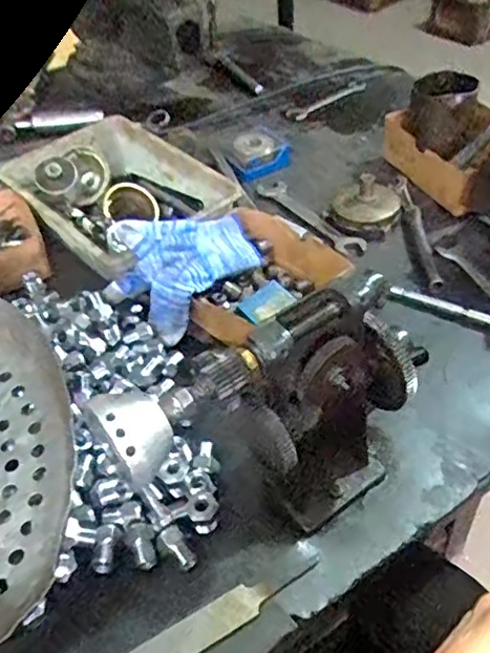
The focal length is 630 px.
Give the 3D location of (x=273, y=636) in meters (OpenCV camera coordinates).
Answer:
(0.019, 0.206, 0.408)

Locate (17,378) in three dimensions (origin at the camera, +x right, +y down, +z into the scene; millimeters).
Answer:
(-180, 41, 497)

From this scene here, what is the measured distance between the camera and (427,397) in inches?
21.08

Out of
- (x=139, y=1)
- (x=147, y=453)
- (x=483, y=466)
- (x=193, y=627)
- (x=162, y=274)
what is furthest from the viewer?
(x=139, y=1)

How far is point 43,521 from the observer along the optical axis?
16.35 inches

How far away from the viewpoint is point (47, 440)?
457 mm

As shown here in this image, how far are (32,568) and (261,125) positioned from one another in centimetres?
66.1

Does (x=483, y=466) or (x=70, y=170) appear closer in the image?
(x=483, y=466)

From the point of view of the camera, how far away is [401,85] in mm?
966

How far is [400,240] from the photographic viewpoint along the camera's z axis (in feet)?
2.211

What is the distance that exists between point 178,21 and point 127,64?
112 mm

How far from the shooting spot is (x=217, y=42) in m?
1.074

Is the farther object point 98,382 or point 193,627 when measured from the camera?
point 98,382

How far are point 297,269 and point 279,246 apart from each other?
0.102 ft

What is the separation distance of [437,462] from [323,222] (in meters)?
0.329

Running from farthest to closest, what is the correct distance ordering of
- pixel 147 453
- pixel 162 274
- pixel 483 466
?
pixel 162 274, pixel 483 466, pixel 147 453

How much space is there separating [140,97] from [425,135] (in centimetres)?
47.4

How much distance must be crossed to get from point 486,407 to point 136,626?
13.03 inches

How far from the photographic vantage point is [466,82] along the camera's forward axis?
750 millimetres

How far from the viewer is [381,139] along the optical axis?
845mm

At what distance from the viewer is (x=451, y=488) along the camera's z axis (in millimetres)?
477

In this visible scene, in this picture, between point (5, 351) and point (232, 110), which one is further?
point (232, 110)

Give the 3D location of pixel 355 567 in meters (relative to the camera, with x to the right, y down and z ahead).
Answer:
(0.079, 0.172, 0.439)
